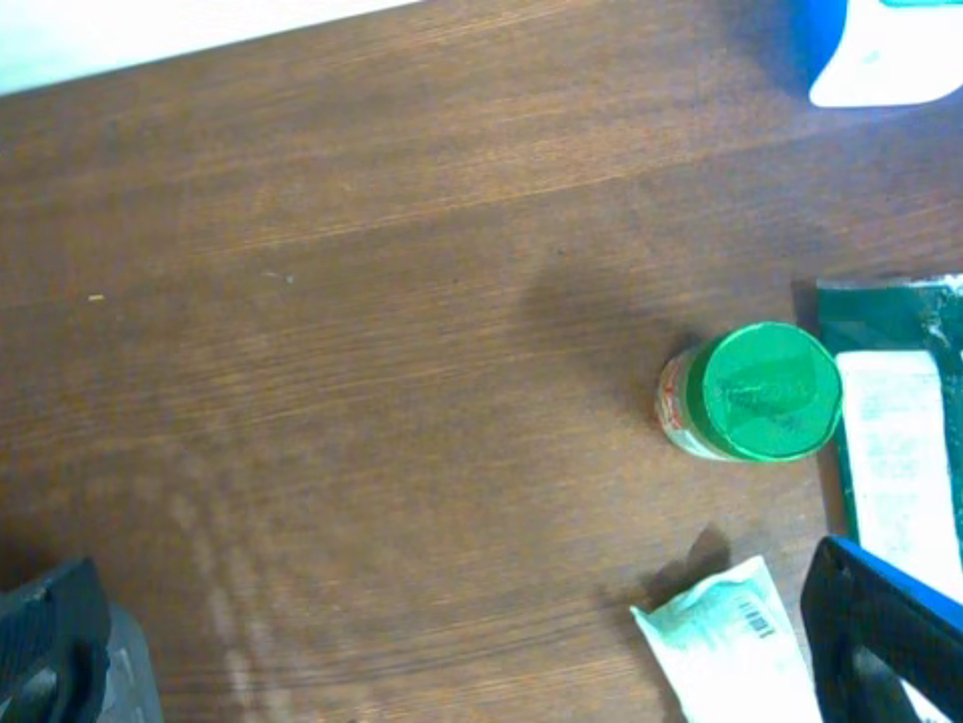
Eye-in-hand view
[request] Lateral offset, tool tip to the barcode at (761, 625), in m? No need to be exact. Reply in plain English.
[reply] To be in line with the barcode at (761, 625), the fingertips should slide 0.17 meters right.
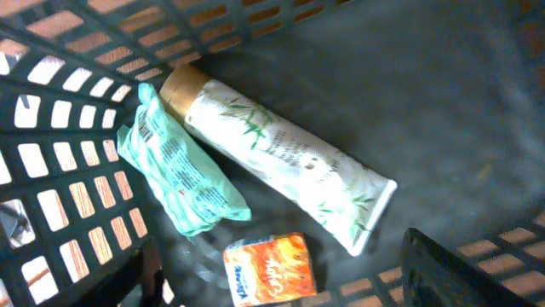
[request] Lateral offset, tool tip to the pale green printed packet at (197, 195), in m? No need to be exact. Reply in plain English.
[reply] To be in line with the pale green printed packet at (197, 195), the fingertips should slide 0.06 meters left.
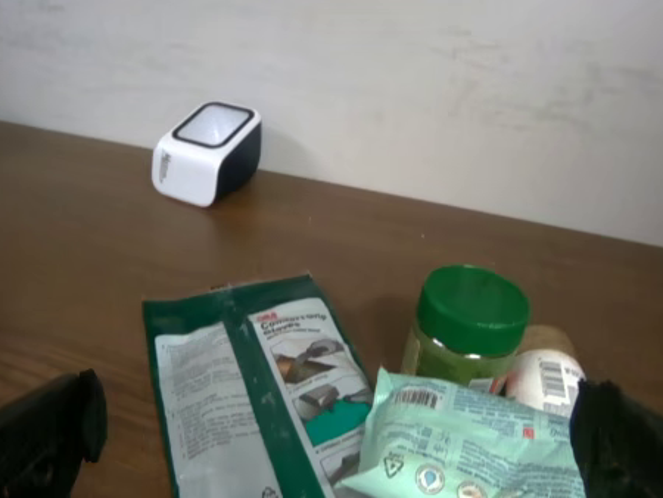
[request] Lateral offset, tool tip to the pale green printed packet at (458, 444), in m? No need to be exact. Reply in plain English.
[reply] To be in line with the pale green printed packet at (458, 444), the fingertips should slide 0.06 meters right.
